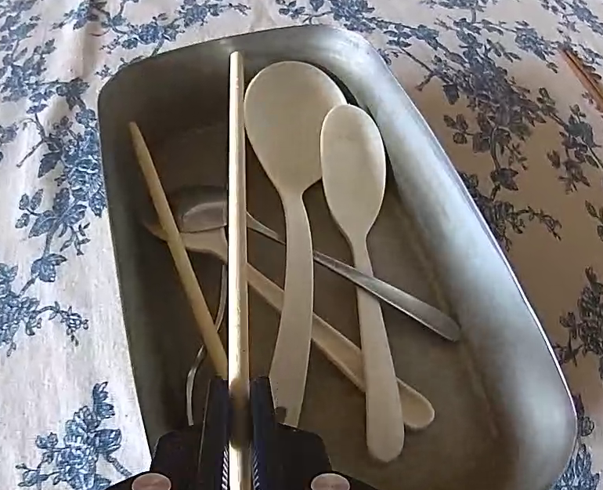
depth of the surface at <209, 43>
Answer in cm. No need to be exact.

20 cm

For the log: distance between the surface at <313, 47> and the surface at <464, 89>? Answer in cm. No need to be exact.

11 cm

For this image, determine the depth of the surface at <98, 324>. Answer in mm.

185 mm

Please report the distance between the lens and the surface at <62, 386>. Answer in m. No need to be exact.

0.17 m

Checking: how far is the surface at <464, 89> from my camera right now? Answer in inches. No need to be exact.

11 in

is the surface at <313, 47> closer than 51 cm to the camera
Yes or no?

yes

